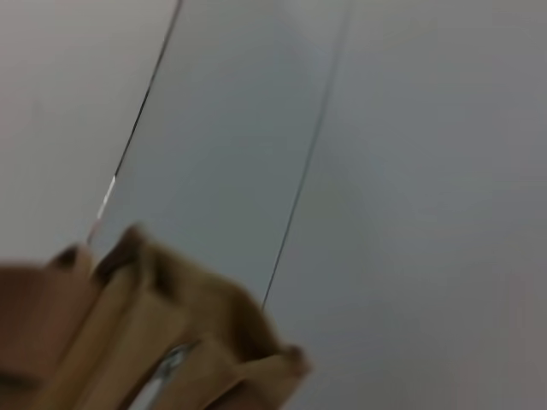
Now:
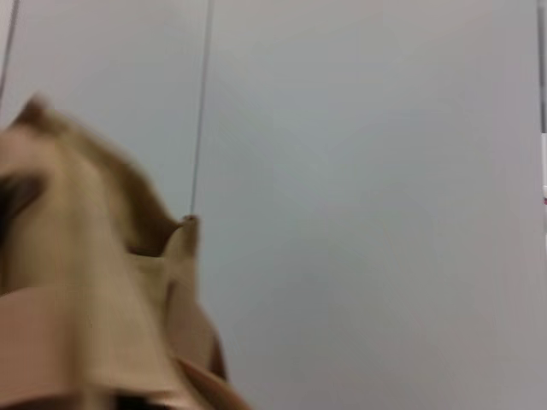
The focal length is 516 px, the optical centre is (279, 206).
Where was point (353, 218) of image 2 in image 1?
[443, 288]
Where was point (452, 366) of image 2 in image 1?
out of view
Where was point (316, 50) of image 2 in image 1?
[445, 116]
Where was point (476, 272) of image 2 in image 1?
out of view
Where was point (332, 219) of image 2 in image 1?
[421, 284]
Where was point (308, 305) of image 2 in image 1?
[375, 362]
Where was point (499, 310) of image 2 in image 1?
out of view
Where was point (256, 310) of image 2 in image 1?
[324, 352]
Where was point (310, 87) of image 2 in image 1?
[430, 150]
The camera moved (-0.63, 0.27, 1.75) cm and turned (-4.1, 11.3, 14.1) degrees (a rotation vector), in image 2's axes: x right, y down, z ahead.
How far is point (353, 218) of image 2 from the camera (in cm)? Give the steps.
Same point in image 1: (443, 288)
Lens distortion: small
With the camera's turn undone = (443, 288) rotated by (4.1, -11.3, -14.1) degrees = (346, 220)
Parallax in x = 346 - 353 = -7 px, too small to triangulate
Depth: about 55.1 cm
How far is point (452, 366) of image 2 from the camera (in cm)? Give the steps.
Same point in image 1: out of view, so can't triangulate
Depth: about 49.4 cm
